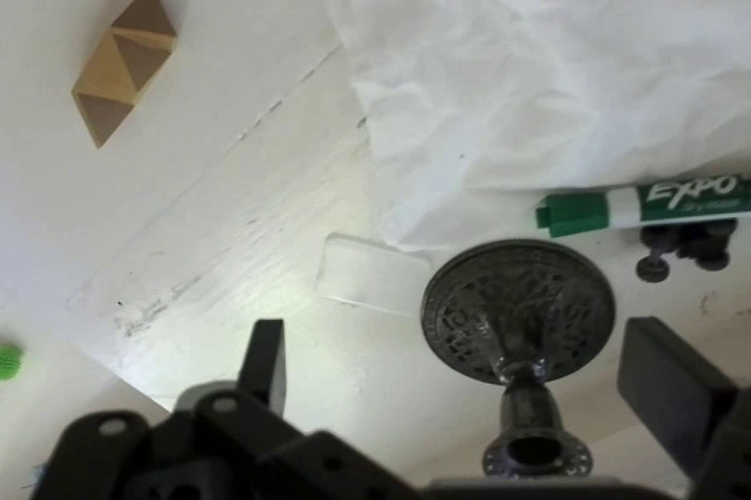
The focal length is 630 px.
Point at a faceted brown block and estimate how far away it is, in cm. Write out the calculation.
Pixel: (124, 66)
Edges: (83, 121), (162, 7)
Size in pixels = √((162 − 83)² + (121 − 7)²) = 139 px
Physical size ≈ 5.8 cm
Depth = focal length × physical size / size in pixels = 630 × 5.8 / 139 = 26.3 cm
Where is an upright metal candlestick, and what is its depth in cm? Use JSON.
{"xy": [519, 352], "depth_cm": 28.7}
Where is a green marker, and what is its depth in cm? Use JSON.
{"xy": [695, 199], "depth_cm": 25.1}
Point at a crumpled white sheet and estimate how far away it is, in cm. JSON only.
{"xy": [584, 74], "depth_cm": 23.4}
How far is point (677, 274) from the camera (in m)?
0.29
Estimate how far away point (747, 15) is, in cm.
22.0
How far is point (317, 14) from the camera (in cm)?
24.2
